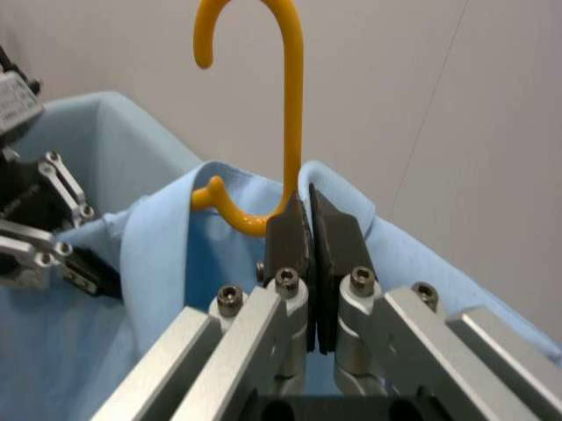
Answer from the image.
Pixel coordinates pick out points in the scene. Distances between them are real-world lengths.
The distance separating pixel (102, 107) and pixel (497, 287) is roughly 134.6 cm.
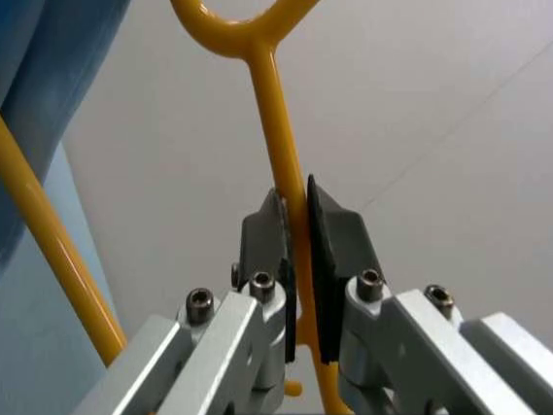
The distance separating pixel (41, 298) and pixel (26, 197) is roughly 57.5 cm.
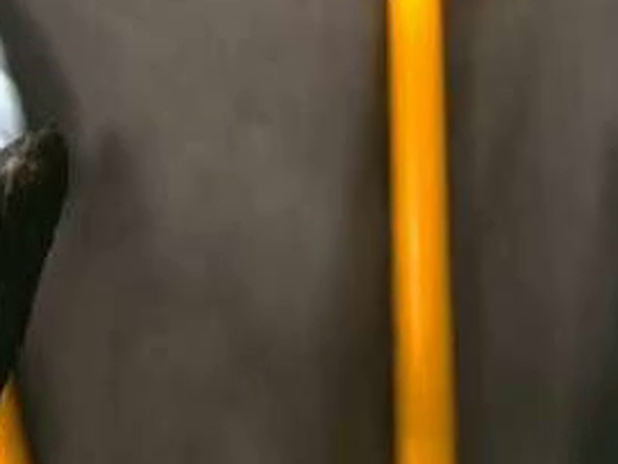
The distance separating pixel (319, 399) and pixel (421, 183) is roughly 4.3 cm.
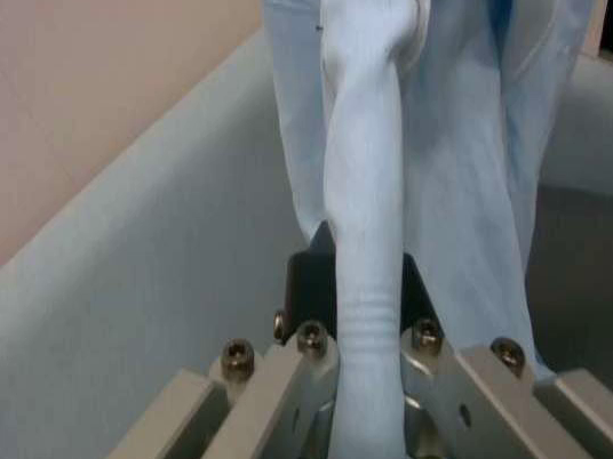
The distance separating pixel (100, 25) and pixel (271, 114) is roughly 27.0 cm.
